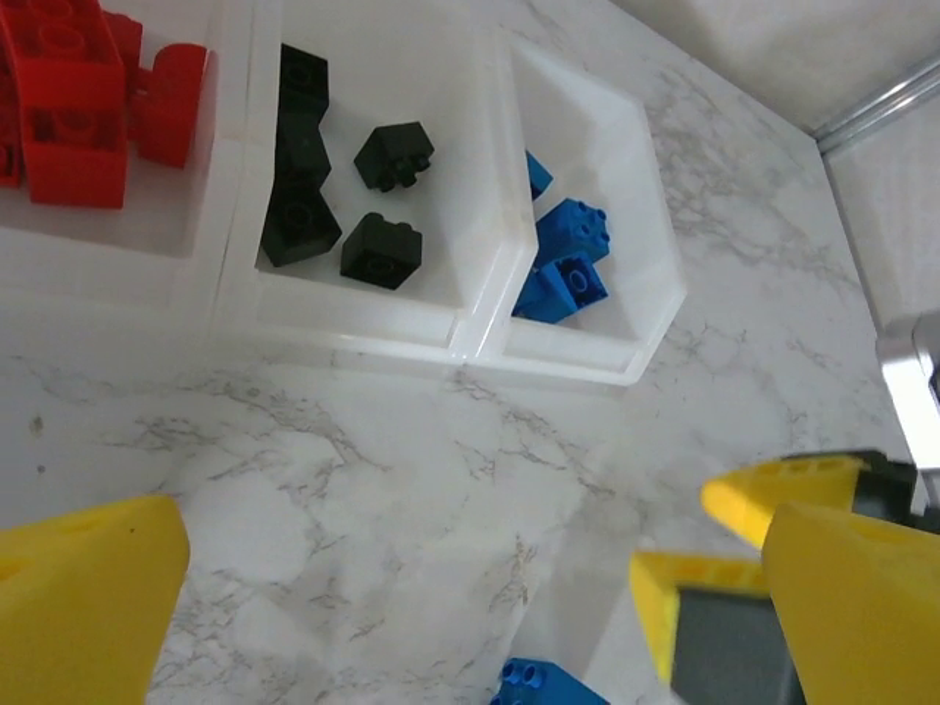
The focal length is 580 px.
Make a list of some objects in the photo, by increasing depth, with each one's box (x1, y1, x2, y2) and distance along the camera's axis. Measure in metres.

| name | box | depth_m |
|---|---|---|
| red toy brick | [0, 0, 126, 110] | 0.197 |
| white plastic tray | [0, 0, 253, 330] | 0.205 |
| red toy brick | [24, 109, 128, 209] | 0.207 |
| red toy brick | [103, 12, 144, 98] | 0.244 |
| red toy brick | [131, 44, 207, 167] | 0.245 |
| black toy brick | [261, 179, 341, 267] | 0.268 |
| black toy brick | [275, 112, 330, 189] | 0.272 |
| black toy brick | [341, 213, 423, 289] | 0.277 |
| black toy brick | [279, 44, 329, 123] | 0.300 |
| black toy brick | [354, 122, 435, 192] | 0.305 |
| white plastic tray | [216, 0, 536, 361] | 0.309 |
| blue toy brick | [513, 253, 608, 323] | 0.327 |
| blue toy brick | [535, 198, 610, 267] | 0.356 |
| blue toy brick | [526, 151, 554, 200] | 0.363 |
| white plastic tray | [480, 40, 686, 385] | 0.382 |

